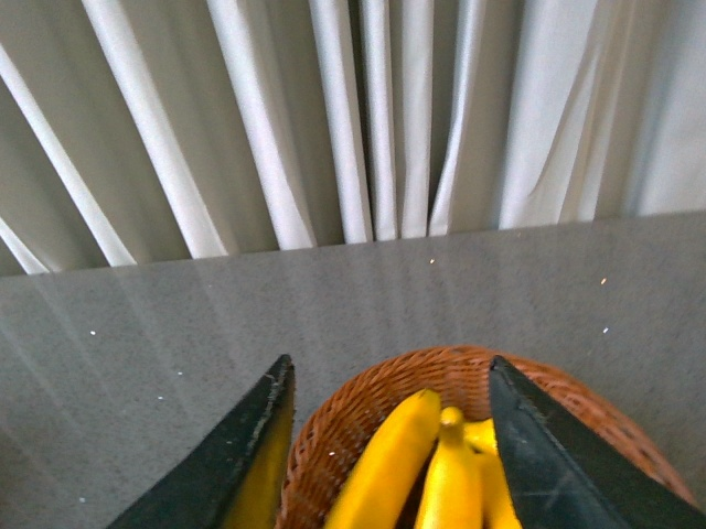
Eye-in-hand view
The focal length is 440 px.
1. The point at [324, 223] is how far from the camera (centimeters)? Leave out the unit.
64.2
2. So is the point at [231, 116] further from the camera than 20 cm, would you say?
Yes.
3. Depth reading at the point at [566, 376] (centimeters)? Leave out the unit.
31.6
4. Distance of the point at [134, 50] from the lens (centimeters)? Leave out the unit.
47.4
